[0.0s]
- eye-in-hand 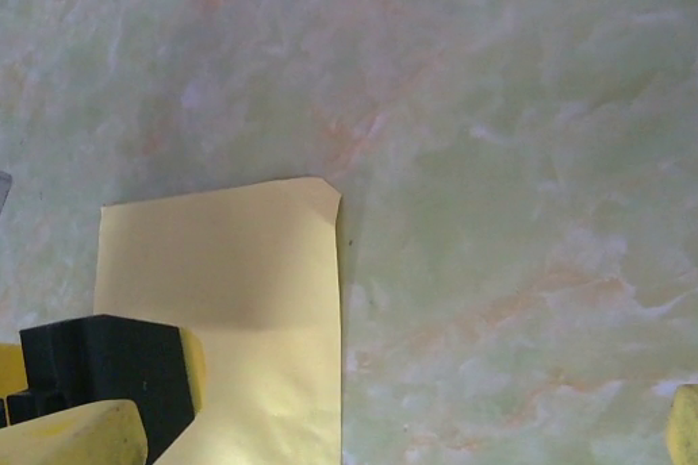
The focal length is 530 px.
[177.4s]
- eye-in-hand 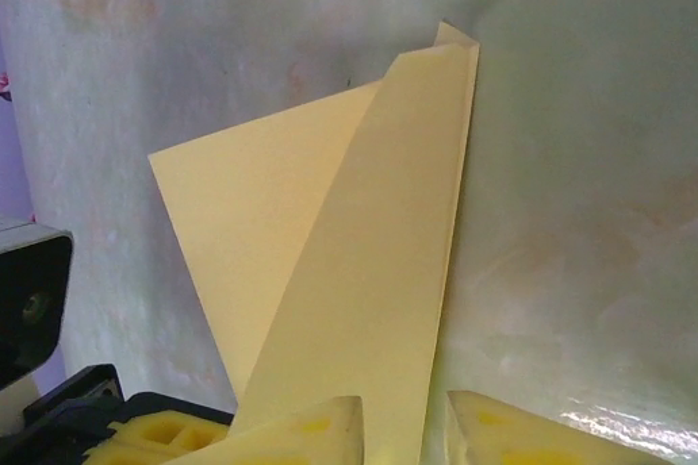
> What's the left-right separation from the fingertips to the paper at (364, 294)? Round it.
0.01 m left
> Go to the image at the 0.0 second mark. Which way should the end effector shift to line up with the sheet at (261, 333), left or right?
Left
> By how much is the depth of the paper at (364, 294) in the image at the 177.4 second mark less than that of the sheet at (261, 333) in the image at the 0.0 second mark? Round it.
0.12 m
